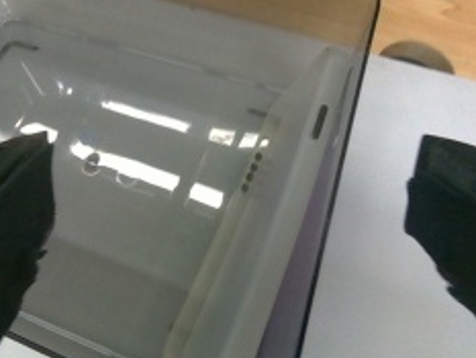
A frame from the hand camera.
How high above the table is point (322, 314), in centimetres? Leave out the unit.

0.0

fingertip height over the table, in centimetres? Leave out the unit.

12.4

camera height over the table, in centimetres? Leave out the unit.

22.6

